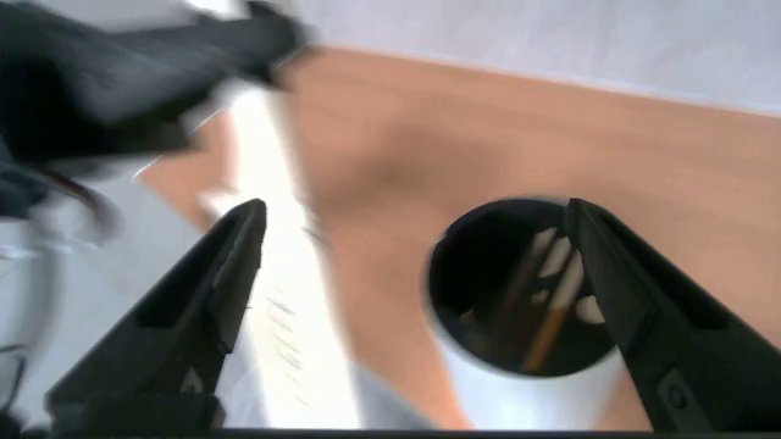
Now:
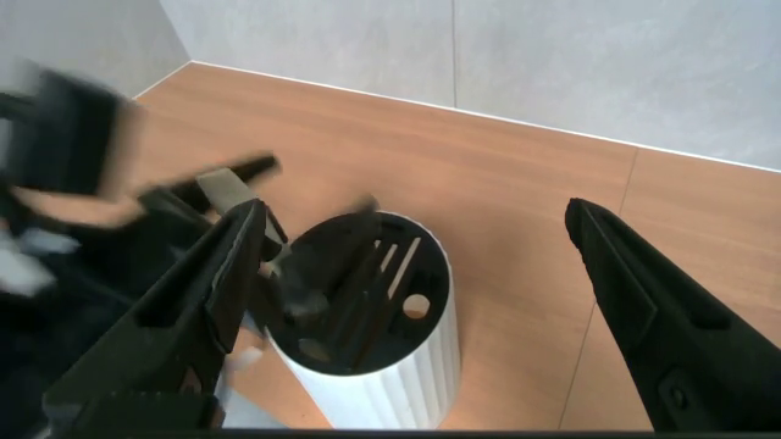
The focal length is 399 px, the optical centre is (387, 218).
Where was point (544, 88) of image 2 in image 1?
[726, 54]
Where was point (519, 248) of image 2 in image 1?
[685, 245]
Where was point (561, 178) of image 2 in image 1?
[744, 165]
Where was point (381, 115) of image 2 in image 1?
[510, 91]
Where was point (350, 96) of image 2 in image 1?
[475, 71]
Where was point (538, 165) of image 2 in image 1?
[710, 148]
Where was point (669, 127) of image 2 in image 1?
out of view
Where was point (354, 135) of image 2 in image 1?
[480, 113]
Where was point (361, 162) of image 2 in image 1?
[489, 142]
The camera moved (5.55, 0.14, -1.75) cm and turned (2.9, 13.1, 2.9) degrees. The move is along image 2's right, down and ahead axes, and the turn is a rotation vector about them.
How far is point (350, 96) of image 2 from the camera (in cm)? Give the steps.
In image 1: (475, 71)
Lens distortion: small
Without the rotation = (475, 71) rotated by (-2.9, -13.1, -2.9) degrees = (375, 95)
Disparity in x = 375 − 350 = 25 px
Pixels from centre = 375 − 387 = -12 px
Depth = (focal length × move right − pixels from centre × move ahead) / disparity = (399 × 5.55 − (-12) × (-1.75)) / 25 = (2214.45 − 21) / 25 = 2193.45 / 25 = 87.7 cm
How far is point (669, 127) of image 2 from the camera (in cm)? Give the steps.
In image 1: out of view, so can't triangulate
Estimated depth ≈ 58.5 cm
